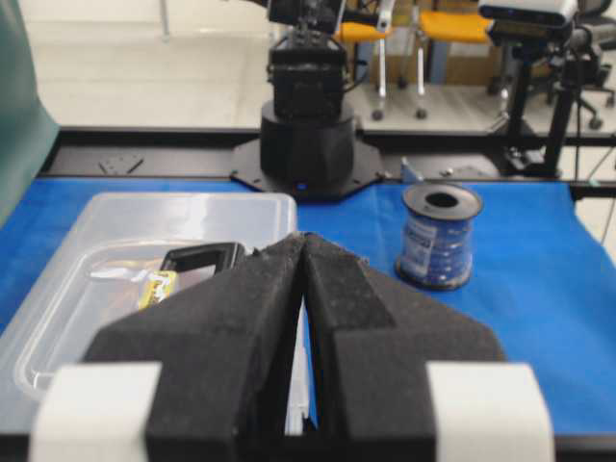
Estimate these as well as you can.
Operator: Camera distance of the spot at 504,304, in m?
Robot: Roughly 0.111m.
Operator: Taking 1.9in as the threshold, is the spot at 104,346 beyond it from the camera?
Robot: Yes.
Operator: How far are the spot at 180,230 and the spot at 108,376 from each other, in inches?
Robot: 22.1in
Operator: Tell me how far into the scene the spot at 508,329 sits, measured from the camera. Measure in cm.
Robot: Maybe 11.0cm.
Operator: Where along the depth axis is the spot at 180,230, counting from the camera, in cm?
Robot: Its depth is about 61.1cm.
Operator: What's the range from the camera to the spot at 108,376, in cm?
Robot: The camera is 5.9cm from the spot at 108,376.
